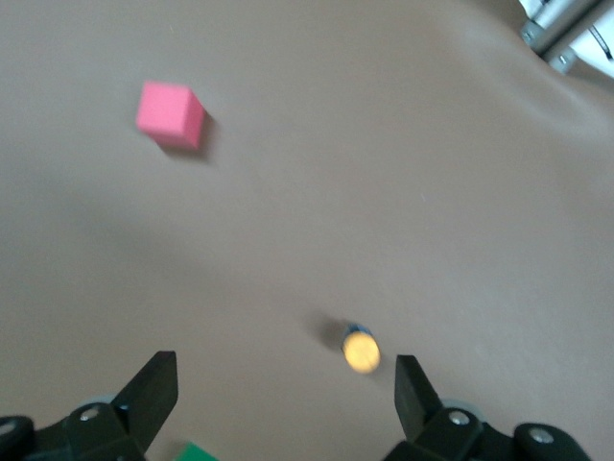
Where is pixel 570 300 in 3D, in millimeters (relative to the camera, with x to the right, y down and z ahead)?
(348, 87, 492)

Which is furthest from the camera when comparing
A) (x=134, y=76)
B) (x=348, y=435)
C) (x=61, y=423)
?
(x=134, y=76)

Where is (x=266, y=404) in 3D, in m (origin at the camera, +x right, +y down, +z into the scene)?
(-0.057, 0.222, 0.484)

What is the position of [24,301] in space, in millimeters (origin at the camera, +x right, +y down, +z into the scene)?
(-387, 90, 499)

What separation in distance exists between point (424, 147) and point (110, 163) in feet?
1.43

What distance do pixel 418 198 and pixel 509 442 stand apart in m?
0.43

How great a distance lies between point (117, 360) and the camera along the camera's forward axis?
49.1 cm

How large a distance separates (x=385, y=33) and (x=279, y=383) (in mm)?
504

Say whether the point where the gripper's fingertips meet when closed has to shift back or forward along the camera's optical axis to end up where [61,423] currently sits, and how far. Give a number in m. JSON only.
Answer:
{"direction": "back", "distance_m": 0.061}

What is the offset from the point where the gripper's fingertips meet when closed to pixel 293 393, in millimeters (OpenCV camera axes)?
(-12, 145, 321)

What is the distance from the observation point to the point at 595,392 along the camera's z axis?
0.48m

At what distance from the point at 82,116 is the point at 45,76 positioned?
0.268 ft

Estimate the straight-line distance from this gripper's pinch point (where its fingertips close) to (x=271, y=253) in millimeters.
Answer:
341

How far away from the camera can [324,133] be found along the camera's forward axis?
20.24 inches

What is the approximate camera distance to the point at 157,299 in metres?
0.50

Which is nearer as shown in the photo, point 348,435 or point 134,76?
point 348,435

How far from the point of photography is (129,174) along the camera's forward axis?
512 millimetres

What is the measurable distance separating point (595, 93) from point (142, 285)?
675 millimetres

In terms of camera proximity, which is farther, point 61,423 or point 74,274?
point 74,274

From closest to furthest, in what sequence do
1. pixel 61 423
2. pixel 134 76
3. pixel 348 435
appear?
pixel 61 423 < pixel 348 435 < pixel 134 76

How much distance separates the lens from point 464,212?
50.3 cm

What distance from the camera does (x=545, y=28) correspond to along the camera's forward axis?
0.48m

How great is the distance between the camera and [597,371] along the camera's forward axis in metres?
0.48

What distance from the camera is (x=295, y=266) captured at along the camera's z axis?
0.50m

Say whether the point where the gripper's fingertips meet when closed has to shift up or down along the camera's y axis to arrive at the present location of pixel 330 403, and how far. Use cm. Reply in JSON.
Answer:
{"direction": "down", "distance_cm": 15.8}

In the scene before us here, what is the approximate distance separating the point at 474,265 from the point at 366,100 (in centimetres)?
26.9
